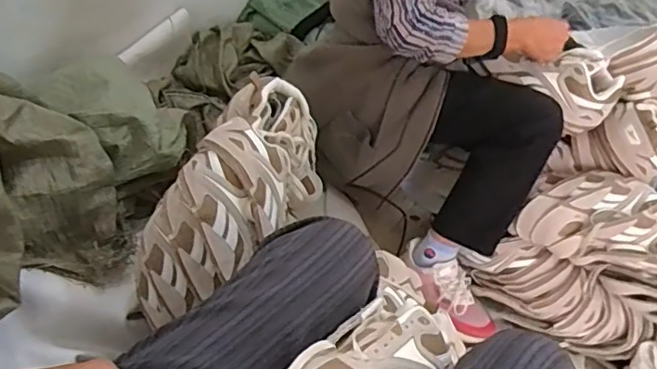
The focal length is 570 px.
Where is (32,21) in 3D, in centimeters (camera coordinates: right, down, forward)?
(-46.0, -25.3, 88.0)

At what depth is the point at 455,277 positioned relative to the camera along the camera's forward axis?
1060 mm

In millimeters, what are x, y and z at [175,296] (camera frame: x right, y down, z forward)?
(-194, 142, 722)

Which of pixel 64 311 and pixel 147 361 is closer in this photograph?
pixel 147 361

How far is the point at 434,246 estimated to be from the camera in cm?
106.5

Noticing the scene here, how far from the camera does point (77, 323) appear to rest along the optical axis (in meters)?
0.756

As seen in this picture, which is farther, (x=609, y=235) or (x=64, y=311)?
(x=609, y=235)

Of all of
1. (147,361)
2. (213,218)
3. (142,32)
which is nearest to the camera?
(147,361)

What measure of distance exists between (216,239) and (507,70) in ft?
2.007

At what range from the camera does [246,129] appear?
0.757 m

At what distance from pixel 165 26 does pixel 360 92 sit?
0.426m

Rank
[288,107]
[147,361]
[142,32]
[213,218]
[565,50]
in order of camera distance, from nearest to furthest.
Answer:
1. [147,361]
2. [213,218]
3. [288,107]
4. [565,50]
5. [142,32]

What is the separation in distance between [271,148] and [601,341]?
68.3 cm

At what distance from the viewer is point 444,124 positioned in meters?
1.045

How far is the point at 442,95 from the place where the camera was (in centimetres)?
97.8

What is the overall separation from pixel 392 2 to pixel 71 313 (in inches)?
25.24

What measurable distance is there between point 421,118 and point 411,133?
0.031 metres

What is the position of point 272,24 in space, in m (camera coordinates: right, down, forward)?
(-0.132, -0.378, 1.337)

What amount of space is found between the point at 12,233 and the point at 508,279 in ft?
2.610

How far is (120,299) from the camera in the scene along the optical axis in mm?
787

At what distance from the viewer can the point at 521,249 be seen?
3.376 feet

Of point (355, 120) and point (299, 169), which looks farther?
point (355, 120)

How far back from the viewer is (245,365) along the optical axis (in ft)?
1.647
